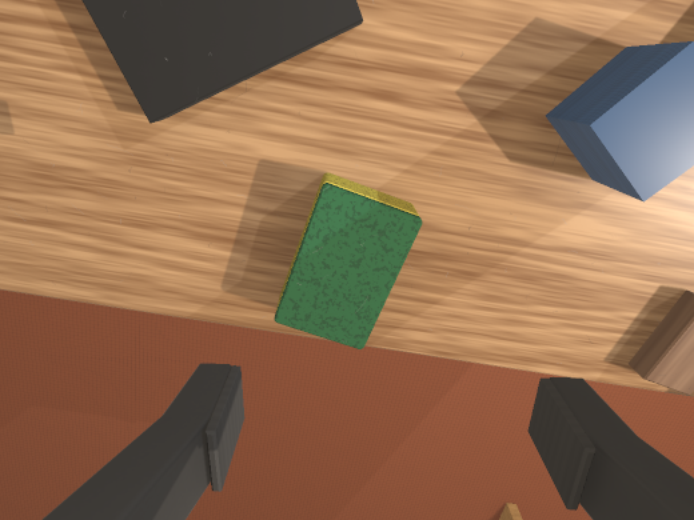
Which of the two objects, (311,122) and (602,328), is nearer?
(311,122)

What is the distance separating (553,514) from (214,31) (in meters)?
1.906

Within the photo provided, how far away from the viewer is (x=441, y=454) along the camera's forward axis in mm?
1522

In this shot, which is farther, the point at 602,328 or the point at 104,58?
the point at 602,328

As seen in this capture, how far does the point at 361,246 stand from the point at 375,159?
54 millimetres

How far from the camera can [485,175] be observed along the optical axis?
0.274 meters

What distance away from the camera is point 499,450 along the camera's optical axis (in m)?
1.520

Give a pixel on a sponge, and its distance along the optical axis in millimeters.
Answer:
(346,262), 255 millimeters

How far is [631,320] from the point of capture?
31.2cm

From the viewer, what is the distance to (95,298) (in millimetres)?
297

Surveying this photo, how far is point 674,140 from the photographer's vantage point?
0.221 metres

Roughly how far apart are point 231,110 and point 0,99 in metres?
0.128

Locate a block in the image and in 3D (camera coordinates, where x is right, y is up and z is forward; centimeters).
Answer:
[689, 343], at (21.3, -5.2, 29.7)

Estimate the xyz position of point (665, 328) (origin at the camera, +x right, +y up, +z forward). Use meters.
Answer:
(0.204, -0.044, 0.307)

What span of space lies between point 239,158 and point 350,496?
1594 millimetres

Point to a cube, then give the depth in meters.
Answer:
[646,118], 0.217 meters

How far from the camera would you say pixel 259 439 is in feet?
4.871

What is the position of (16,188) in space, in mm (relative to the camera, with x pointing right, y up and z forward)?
(-198, 43, 269)

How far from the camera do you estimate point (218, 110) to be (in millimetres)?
256
